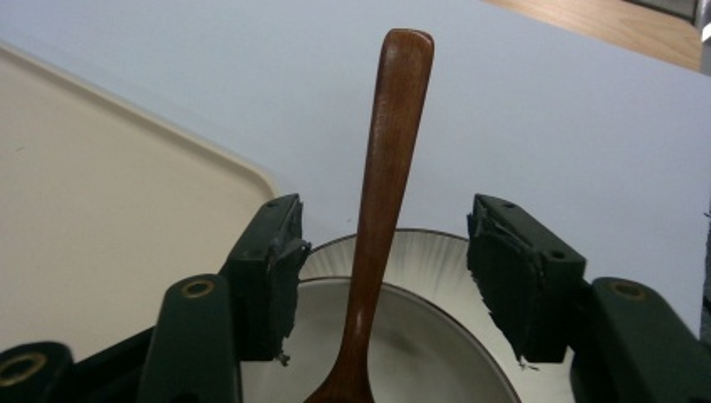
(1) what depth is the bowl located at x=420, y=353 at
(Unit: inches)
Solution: 5.3 inches, roughly.
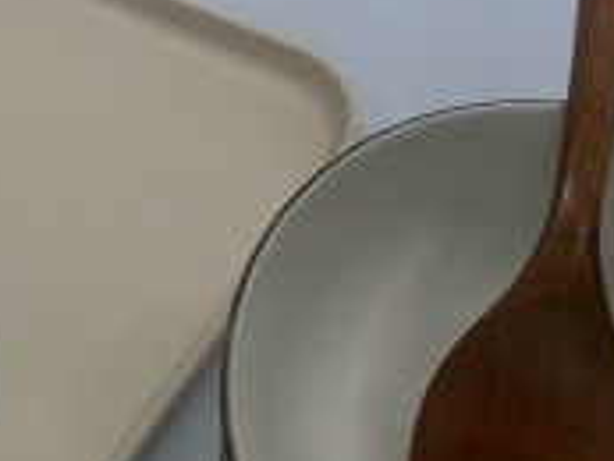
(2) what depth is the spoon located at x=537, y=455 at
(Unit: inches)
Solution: 5.7 inches, roughly.
